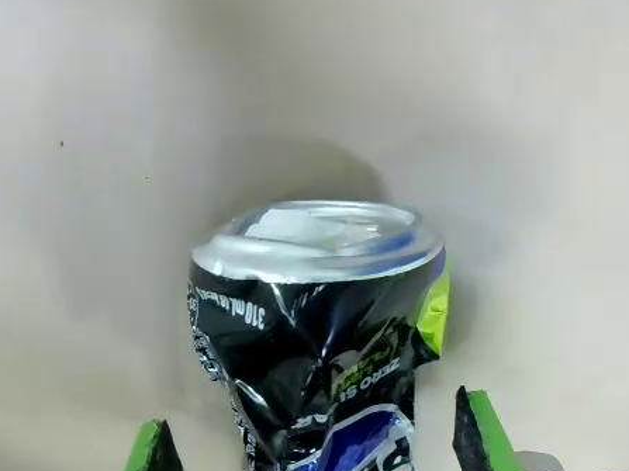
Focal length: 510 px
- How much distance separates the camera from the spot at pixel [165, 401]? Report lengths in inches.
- It's 6.0in away.
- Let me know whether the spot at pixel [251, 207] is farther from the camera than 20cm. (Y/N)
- N
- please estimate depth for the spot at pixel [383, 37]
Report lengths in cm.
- Its depth is about 13.0cm.
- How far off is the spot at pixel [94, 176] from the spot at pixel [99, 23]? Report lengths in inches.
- It's about 1.7in.
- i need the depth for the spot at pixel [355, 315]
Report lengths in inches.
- Looks like 3.9in.
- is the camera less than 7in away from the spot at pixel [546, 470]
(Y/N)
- Y
